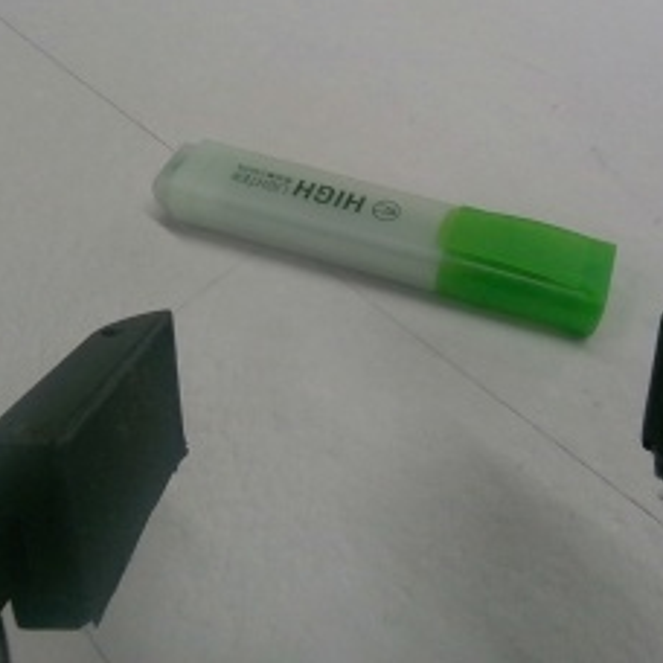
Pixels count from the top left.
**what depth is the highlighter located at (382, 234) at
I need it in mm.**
155 millimetres.

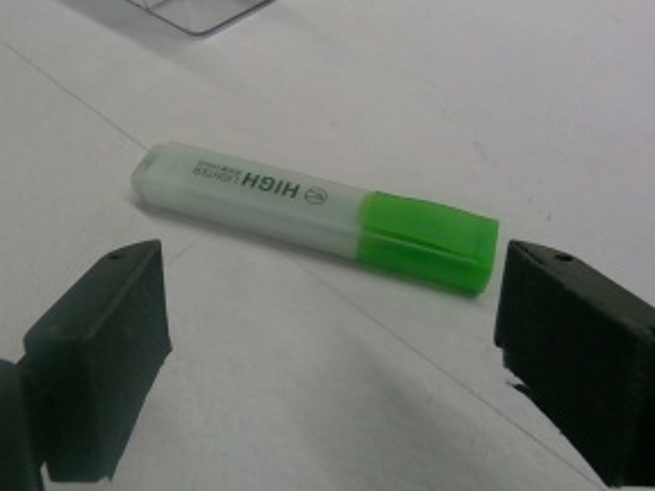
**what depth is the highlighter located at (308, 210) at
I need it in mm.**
154 millimetres.

